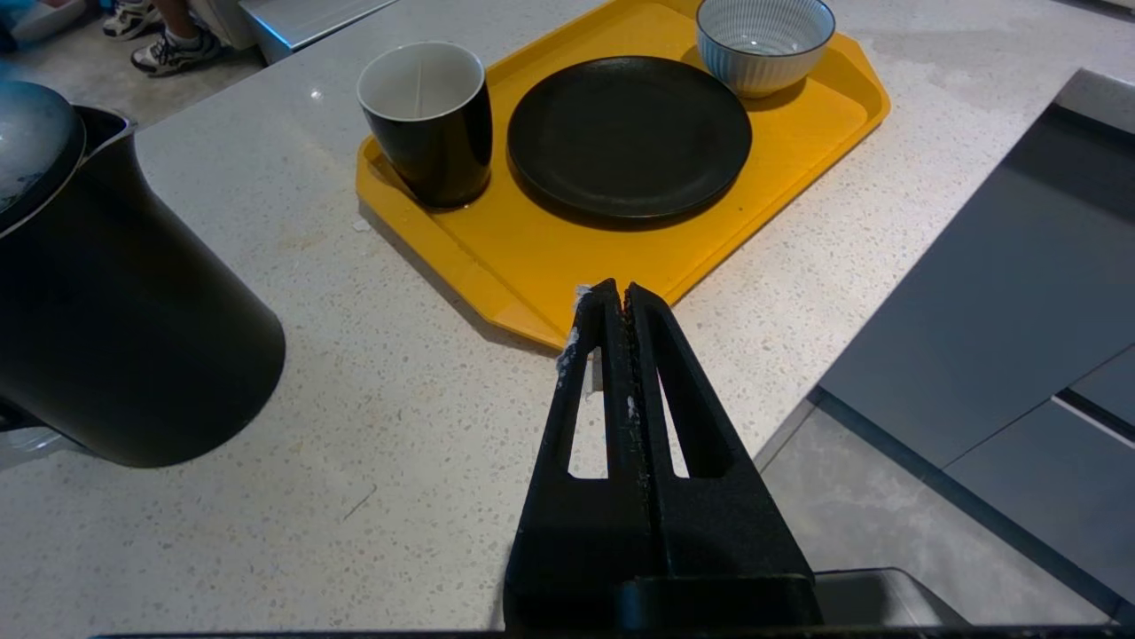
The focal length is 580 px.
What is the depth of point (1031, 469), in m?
0.912
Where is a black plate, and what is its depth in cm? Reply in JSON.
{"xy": [628, 127], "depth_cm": 50.0}
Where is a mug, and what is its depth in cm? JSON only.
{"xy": [423, 90], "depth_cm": 44.1}
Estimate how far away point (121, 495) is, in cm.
35.2
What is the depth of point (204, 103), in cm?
56.0
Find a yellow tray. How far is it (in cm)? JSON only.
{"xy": [506, 251], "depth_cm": 44.0}
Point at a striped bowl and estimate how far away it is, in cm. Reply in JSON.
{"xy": [763, 36], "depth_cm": 53.8}
